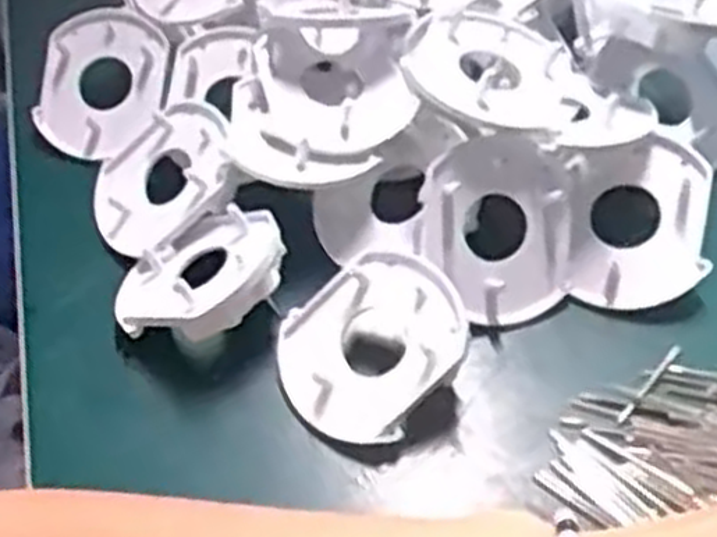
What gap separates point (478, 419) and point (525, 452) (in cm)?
2.1

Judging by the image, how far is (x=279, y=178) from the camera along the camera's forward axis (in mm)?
406

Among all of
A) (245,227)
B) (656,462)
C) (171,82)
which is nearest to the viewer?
(656,462)

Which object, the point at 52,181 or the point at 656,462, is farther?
the point at 52,181

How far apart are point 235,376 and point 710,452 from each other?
0.169m

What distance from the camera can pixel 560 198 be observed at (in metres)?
0.403

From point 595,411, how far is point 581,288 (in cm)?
5.2

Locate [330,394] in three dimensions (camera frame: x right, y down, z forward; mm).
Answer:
(-10, 46, 377)

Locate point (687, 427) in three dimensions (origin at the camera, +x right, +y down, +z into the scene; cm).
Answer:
(11.4, 5.6, 37.5)

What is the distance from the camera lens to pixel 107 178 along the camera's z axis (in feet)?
1.463

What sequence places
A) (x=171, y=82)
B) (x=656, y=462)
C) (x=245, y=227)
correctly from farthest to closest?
1. (x=171, y=82)
2. (x=245, y=227)
3. (x=656, y=462)

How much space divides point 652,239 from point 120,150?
226 mm

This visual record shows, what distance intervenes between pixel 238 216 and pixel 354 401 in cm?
9.0

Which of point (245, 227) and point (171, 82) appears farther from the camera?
point (171, 82)

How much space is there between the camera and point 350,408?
0.372 m

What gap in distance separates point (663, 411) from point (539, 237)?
3.11 inches

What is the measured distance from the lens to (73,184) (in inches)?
18.20

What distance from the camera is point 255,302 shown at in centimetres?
38.0

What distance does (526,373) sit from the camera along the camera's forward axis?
1.289 ft

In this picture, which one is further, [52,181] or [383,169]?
[52,181]

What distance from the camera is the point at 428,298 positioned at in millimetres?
374

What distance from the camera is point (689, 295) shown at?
0.410 m

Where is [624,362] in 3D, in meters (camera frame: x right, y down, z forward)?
(0.097, 0.035, 0.393)
